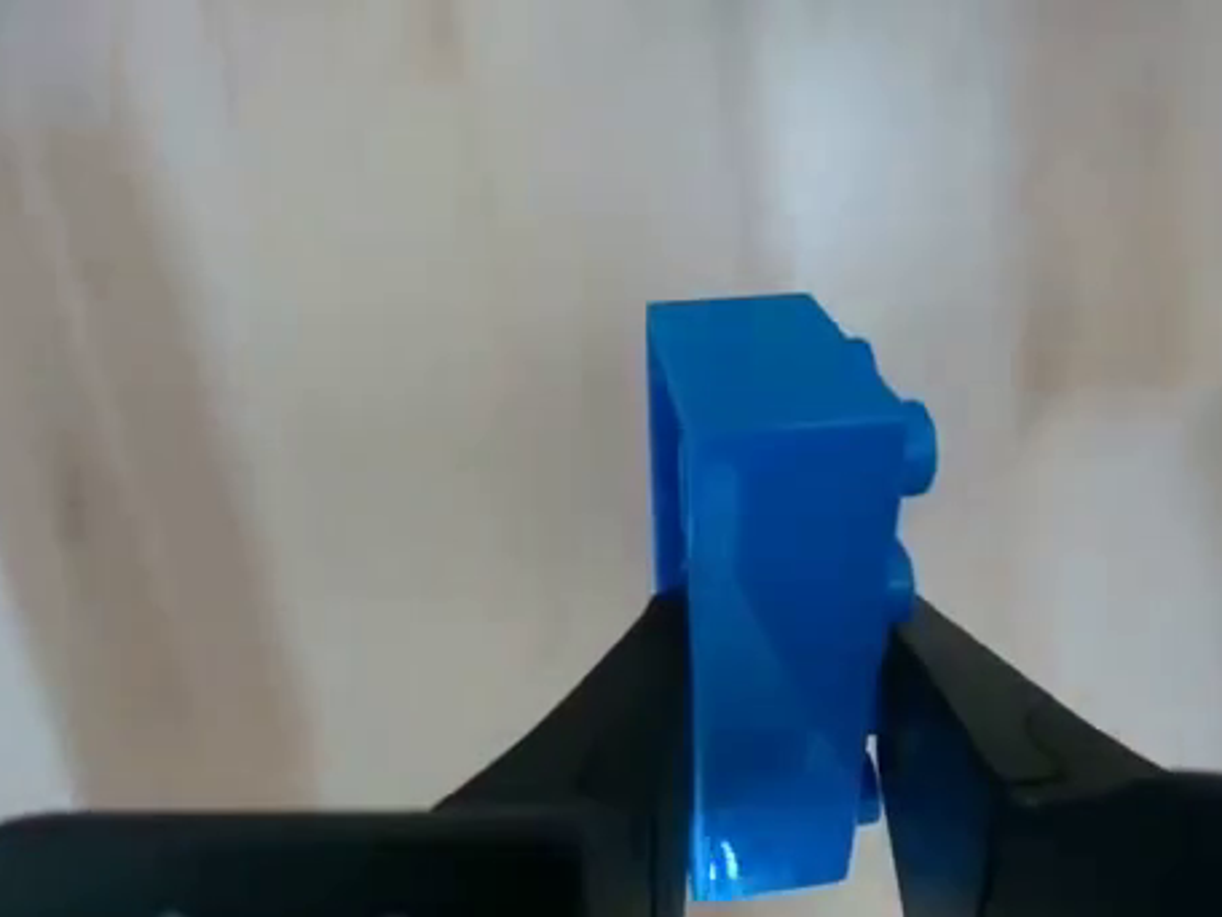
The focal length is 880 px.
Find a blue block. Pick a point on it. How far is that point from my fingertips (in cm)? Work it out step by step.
Where the fingertips would meet: pixel (762, 636), depth ≈ 10.9 cm
Blue block: pixel (767, 537), depth ≈ 8.0 cm
Forward = object depth - fingertip depth = 8.0 - 10.9 = -2.9 cm
Right of the fingertips ≈ -0.2 cm
Down from the fingertips ≈ -1.4 cm
Straight-line distance = √(forward² + right² + down²) = √((-2.9)² + (-0.2)² + (-1.4)²) = 3.2 cm
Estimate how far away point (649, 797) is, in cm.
7.1
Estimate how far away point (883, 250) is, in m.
0.15
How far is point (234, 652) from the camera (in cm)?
15.0
